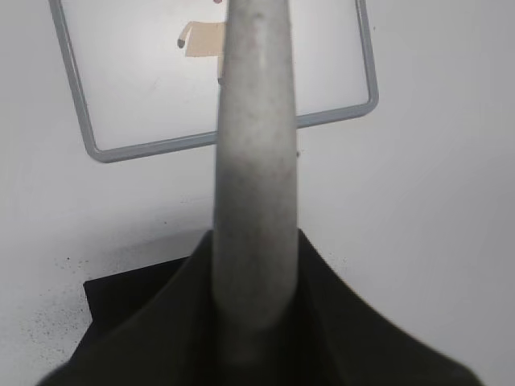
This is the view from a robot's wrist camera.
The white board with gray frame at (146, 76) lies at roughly 0.287 meters from the camera.
